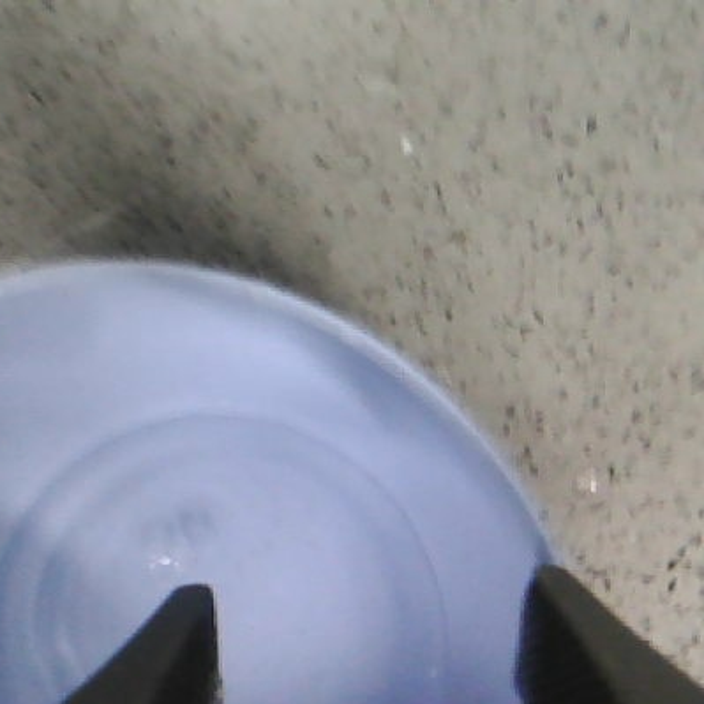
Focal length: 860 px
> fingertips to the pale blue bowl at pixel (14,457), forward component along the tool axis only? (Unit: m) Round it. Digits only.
0.07
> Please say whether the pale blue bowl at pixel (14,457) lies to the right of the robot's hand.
no
